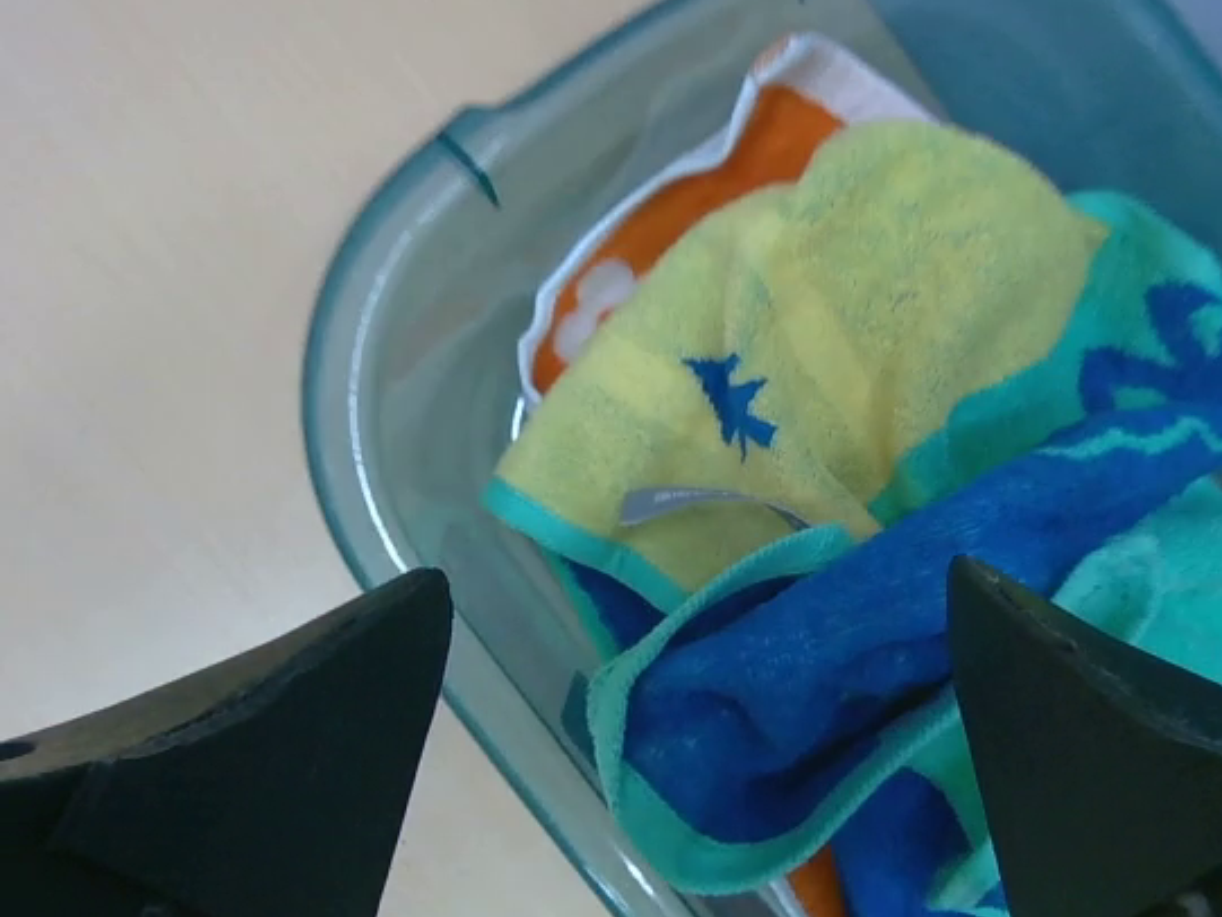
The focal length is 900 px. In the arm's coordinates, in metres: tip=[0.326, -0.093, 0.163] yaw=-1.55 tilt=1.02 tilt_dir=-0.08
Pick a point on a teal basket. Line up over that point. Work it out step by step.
Teal basket: at (419, 398)
Going straight down, the gripper lands at: (656, 591)
Offset right in the picture ≈ -0.059 m
Offset up in the picture ≈ 0.046 m
Picture right, in the arm's axes = (cos(yaw), sin(yaw)) = (cos(-1.55), sin(-1.55)) = (0.021, -1.000)
Picture up, in the arm's axes = (-sin(yaw), cos(yaw)) = (1.000, 0.021)
Move = offset right × picture right + offset up × picture up = -0.059 × (0.021, -1.000) + 0.046 × (1.000, 0.021) = (0.045, 0.060) m
New position = tip + move = (0.326, -0.093) + (0.045, 0.060) = (0.371, -0.033) m
Distance to move = √(0.045² + 0.060²) = 0.075 m
Lined up already (within 0.02 m)? 0.075 ≥ 0.02, so no
